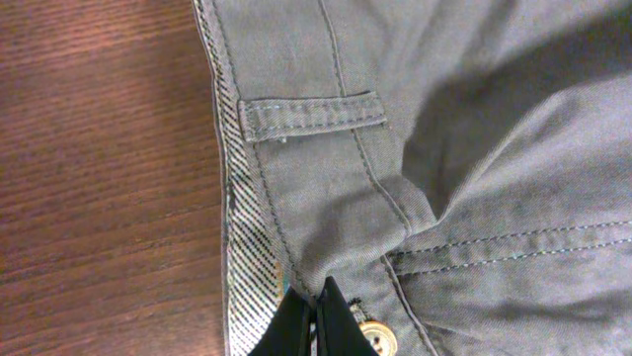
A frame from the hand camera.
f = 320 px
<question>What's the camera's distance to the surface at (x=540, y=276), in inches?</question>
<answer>5.3 inches</answer>
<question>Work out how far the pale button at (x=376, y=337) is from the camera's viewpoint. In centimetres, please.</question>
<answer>12.0 centimetres</answer>
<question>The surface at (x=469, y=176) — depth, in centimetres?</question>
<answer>13.1 centimetres</answer>
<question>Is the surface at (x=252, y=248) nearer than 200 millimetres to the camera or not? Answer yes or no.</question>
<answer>yes</answer>
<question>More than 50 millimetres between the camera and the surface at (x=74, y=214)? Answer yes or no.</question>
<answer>yes</answer>
